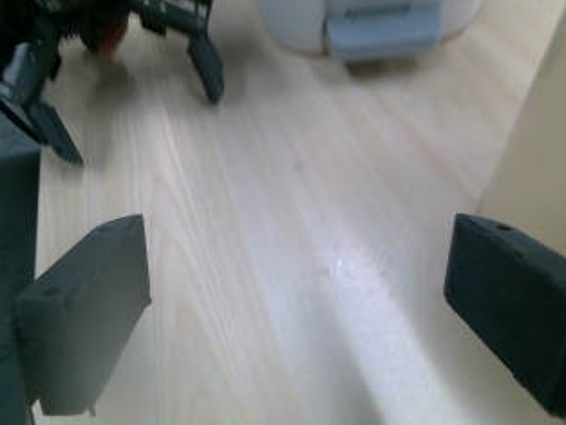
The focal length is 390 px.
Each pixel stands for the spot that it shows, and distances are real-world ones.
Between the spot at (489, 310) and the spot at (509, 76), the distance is 0.228 meters.
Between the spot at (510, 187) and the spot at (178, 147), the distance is 0.178 meters.
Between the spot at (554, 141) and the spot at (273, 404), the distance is 0.137 meters.
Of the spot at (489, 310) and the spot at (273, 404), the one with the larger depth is the spot at (273, 404).
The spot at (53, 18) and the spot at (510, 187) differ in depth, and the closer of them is the spot at (510, 187).
